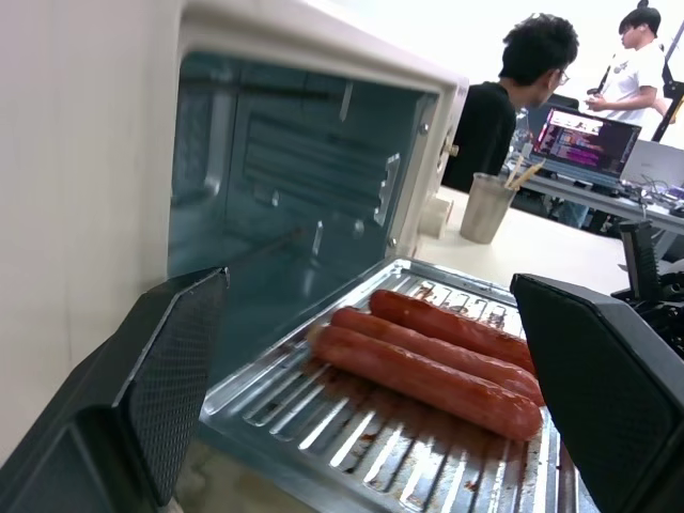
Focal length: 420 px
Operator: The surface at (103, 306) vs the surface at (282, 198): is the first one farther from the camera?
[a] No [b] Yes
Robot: [a] No
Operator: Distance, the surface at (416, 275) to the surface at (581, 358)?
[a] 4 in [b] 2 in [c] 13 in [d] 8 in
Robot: [c] 13 in
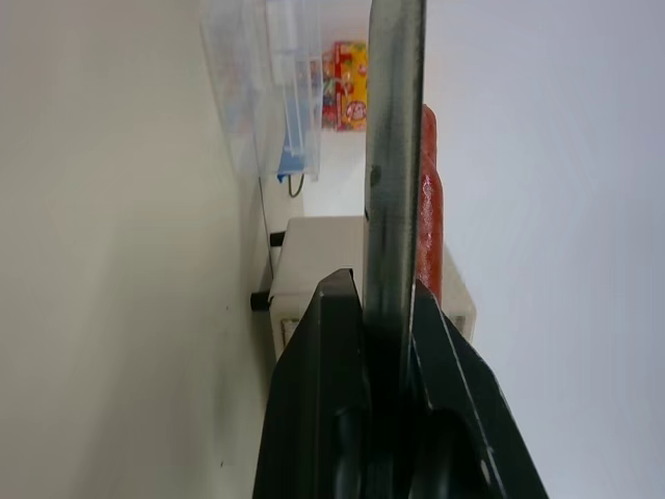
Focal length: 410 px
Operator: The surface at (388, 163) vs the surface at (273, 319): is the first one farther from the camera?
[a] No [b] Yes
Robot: [a] No
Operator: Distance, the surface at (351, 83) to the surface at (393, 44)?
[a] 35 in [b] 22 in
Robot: [b] 22 in
